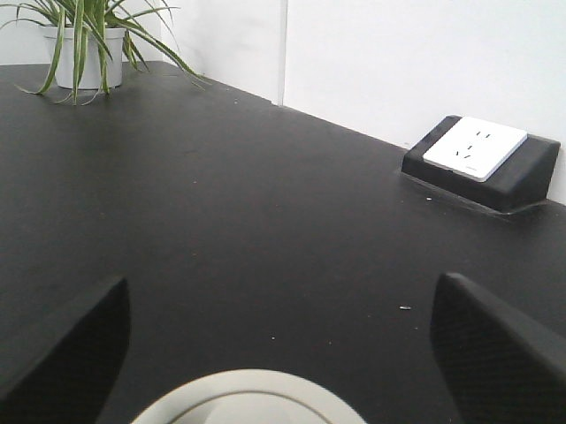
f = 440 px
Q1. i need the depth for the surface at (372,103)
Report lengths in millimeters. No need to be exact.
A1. That's 728 mm.

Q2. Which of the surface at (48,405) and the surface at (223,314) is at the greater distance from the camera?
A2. My answer is the surface at (223,314).

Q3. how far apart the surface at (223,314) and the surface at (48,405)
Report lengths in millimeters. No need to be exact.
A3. I'd say 230 mm.

